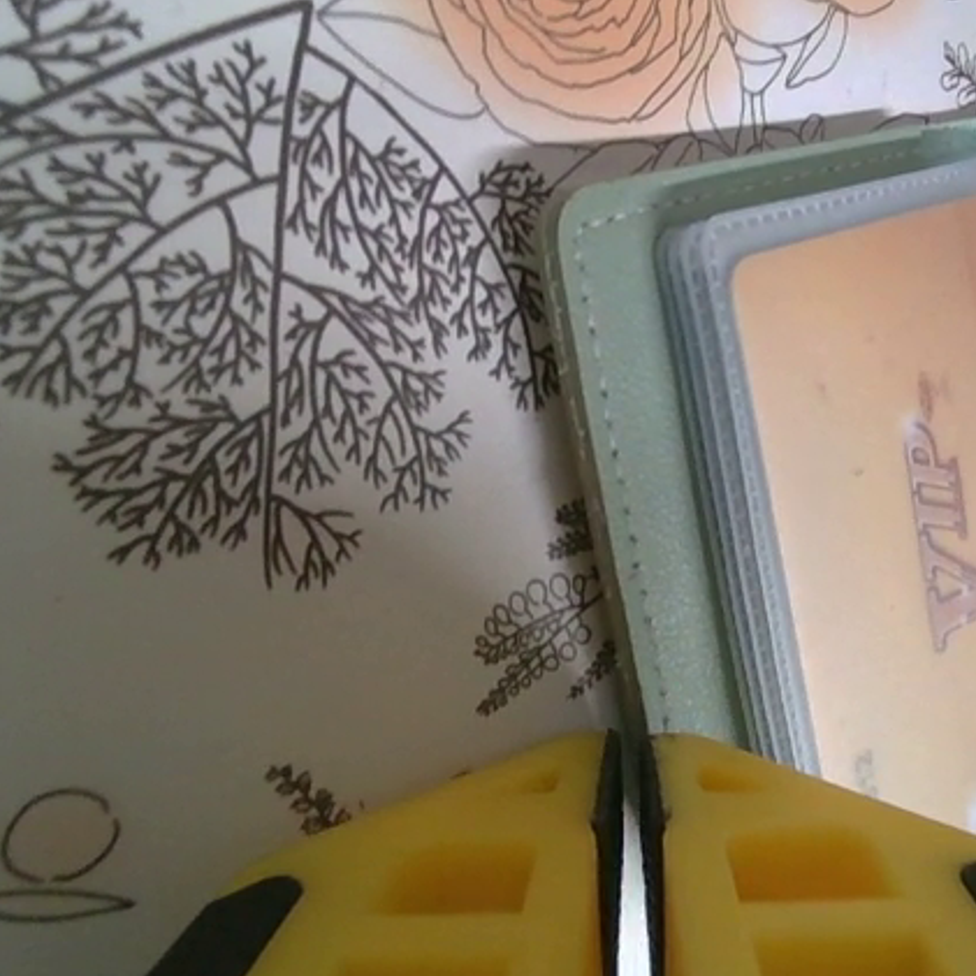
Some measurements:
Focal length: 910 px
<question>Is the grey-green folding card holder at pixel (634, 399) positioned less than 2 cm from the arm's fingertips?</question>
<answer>No</answer>
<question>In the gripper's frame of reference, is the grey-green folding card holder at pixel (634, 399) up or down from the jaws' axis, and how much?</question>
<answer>Up 3.8 cm</answer>
